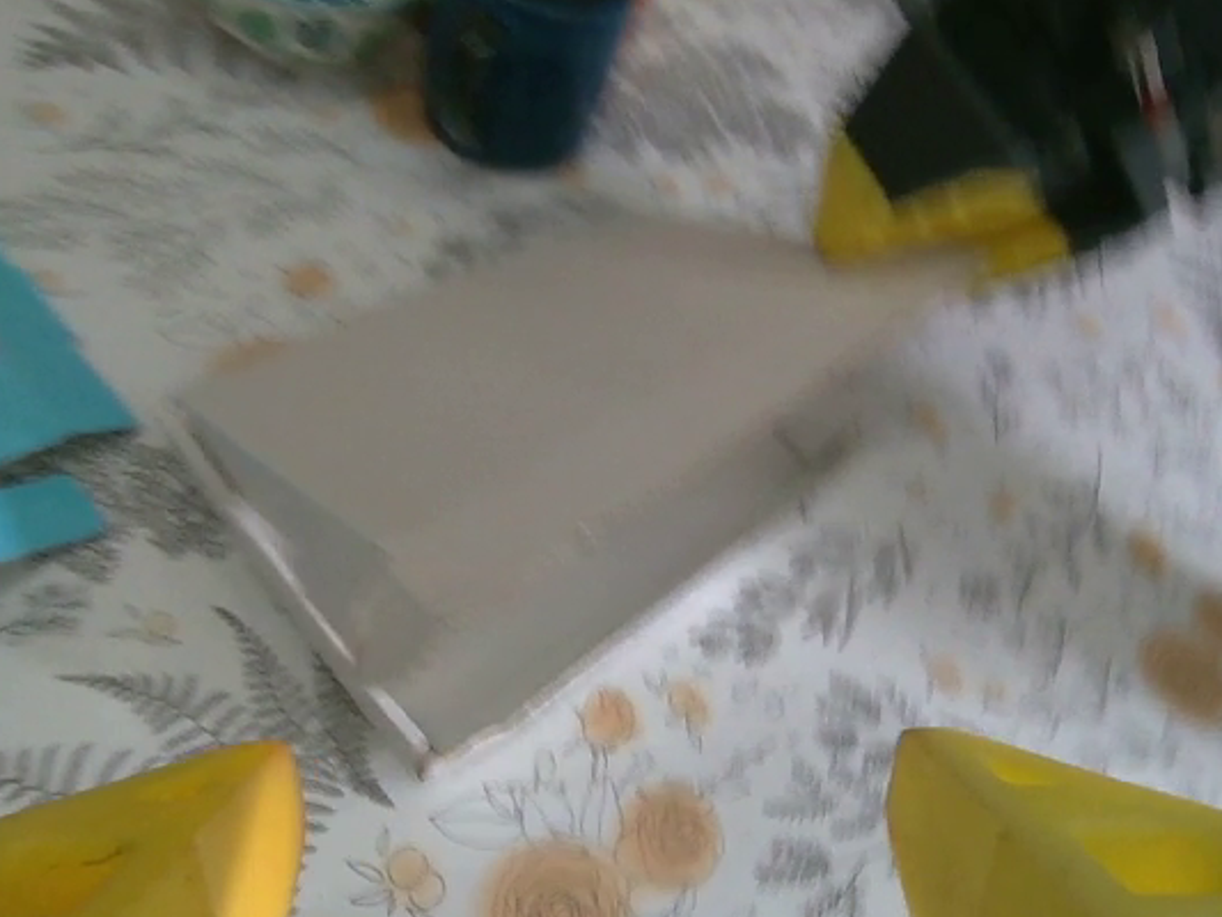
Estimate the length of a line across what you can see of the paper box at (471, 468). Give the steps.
Physical span ~ 19.3 cm
Opposite edges: (286, 605), (781, 241)
Span in pixels = sqrt((781 - 286)**2 + (605 - 241)**2) = 614 px
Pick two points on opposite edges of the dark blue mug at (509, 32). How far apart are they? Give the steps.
Physical span ~ 7.8 cm
Opposite edges: (429, 25), (618, 43)
Span in pixels = sqrt((618 - 429)**2 + (43 - 25)**2) = 190 px
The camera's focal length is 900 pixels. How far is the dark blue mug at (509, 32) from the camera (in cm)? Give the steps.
Depth = focal length * physical span / span in pixels = 900 * 7.8 / 190 = 36.9 cm
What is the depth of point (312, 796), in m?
0.244
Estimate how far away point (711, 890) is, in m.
0.256
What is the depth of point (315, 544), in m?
0.207
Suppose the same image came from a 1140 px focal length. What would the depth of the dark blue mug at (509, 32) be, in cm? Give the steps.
Depth = focal length * physical span / span in pixels = 1140 * 7.8 / 190 = 46.8 cm
